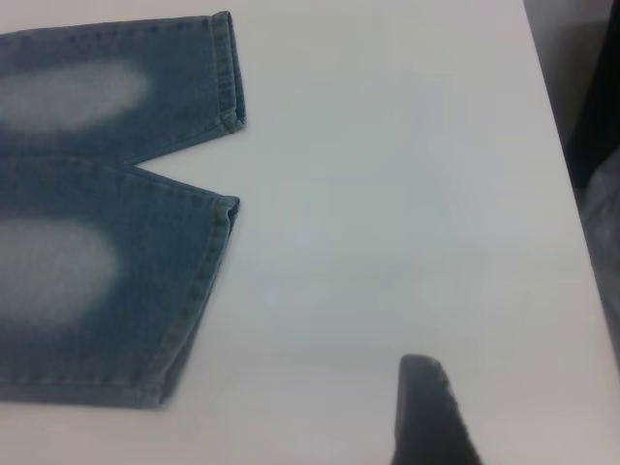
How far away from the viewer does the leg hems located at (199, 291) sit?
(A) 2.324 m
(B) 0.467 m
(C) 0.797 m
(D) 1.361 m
(B)
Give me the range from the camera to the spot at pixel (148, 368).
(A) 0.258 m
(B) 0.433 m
(B)
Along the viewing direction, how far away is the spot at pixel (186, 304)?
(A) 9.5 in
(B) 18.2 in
(B)
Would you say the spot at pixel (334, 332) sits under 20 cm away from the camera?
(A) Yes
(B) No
(B)
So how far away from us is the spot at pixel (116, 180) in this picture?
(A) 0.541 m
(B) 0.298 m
(A)
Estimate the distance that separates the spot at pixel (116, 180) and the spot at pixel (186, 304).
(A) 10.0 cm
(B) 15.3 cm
(B)
